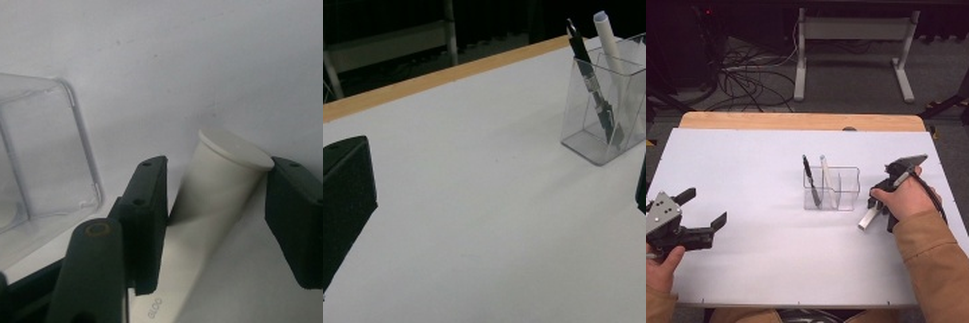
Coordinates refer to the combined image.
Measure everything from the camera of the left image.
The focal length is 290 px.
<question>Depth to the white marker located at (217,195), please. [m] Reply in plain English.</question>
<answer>The distance between the lens and the white marker located at (217,195) is 0.091 m.</answer>
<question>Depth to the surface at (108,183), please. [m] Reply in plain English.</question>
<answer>The distance between the lens and the surface at (108,183) is 0.131 m.</answer>
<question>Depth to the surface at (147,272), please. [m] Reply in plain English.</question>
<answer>The distance between the lens and the surface at (147,272) is 0.073 m.</answer>
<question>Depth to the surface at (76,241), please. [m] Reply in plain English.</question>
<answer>The distance between the lens and the surface at (76,241) is 0.067 m.</answer>
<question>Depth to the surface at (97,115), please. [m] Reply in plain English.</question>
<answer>The distance between the lens and the surface at (97,115) is 0.126 m.</answer>
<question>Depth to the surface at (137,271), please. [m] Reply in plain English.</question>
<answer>The distance between the lens and the surface at (137,271) is 0.073 m.</answer>
